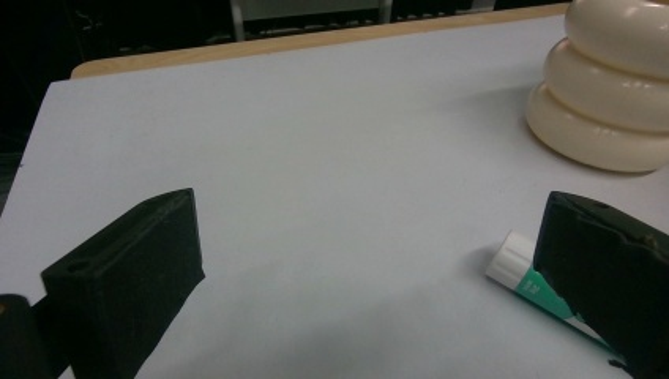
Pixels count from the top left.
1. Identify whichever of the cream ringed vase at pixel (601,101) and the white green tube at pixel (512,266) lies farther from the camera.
The cream ringed vase.
